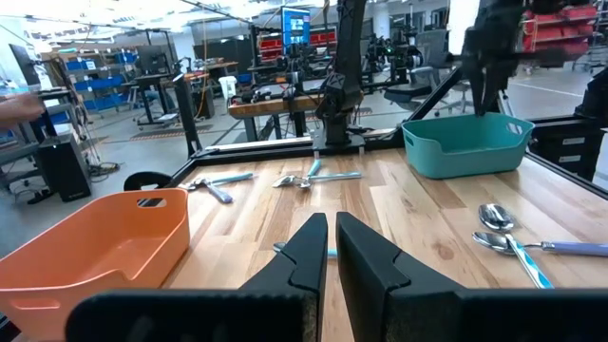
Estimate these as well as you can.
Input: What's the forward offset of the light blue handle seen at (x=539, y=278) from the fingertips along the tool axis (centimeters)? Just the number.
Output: 14.9
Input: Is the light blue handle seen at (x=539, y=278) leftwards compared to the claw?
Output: no
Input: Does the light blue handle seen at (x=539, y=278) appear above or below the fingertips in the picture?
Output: below
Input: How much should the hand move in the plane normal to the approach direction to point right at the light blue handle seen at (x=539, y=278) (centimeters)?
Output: right by 21.7, down by 14.3
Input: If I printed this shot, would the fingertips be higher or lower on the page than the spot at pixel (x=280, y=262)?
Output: higher
